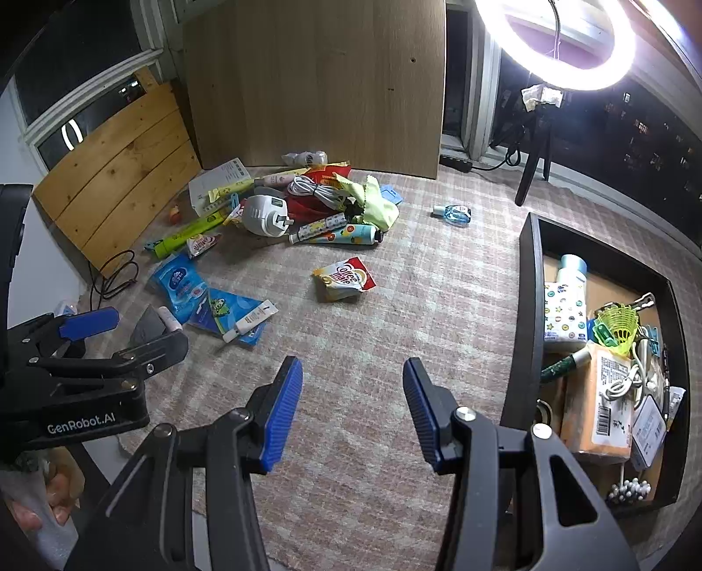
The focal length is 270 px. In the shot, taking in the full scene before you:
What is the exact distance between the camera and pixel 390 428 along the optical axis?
218mm

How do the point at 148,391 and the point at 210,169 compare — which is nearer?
the point at 148,391

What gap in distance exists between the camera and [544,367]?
0.716ft

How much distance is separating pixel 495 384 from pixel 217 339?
0.303 meters

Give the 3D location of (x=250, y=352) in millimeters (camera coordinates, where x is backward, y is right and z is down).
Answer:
(-272, -107, 64)

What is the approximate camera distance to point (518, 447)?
6.1cm

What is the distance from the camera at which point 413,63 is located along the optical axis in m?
0.291

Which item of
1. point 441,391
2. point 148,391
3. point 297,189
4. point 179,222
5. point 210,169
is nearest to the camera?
point 441,391

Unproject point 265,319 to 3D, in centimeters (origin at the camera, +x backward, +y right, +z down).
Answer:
(-28.6, -9.4, 2.9)

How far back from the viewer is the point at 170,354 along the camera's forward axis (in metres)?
0.120

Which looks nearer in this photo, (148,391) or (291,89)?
(148,391)

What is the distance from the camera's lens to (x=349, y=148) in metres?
0.427

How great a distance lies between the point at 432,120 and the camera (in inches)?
13.72

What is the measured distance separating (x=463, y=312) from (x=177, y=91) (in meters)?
0.747

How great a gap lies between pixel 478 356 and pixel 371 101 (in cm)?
39.9

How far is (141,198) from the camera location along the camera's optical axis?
0.427 m

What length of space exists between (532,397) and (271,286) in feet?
0.985

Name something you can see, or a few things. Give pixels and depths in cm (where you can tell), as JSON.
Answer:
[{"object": "black tray", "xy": [524, 308], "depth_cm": 24.8}, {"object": "Coffee-mate sachet", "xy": [345, 279], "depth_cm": 30.0}, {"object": "orange packet", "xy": [606, 404]}, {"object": "white bottle", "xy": [568, 272], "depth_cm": 25.3}]
